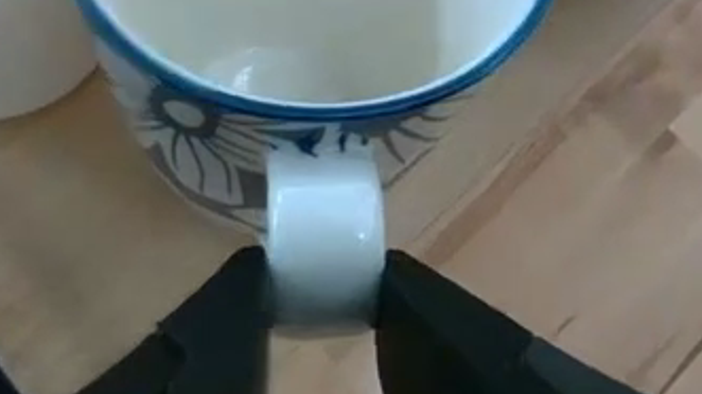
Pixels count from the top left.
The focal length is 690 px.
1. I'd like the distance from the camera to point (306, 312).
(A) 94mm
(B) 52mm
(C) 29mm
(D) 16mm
(A)
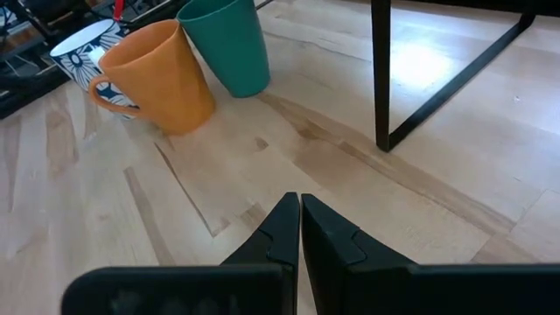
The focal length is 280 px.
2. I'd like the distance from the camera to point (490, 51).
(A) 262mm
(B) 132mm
(A)
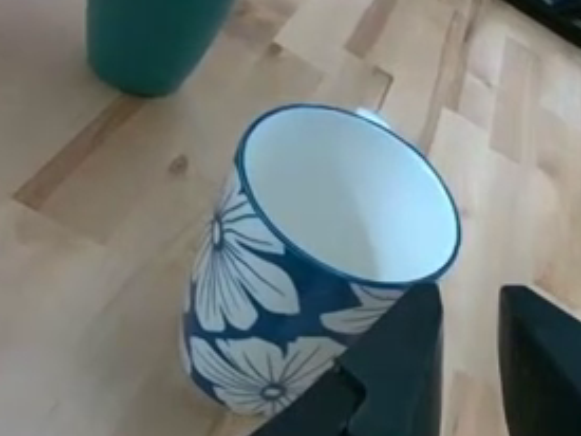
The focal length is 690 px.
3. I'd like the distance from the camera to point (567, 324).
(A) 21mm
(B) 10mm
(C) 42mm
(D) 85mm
(D)
